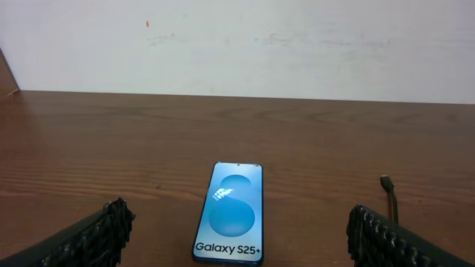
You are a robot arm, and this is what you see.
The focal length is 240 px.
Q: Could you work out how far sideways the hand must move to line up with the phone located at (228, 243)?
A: 1.1 centimetres left
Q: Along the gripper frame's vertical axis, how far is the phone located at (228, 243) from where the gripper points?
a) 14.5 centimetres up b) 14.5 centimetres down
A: b
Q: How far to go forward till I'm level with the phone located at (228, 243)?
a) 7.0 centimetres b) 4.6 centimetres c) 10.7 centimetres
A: c
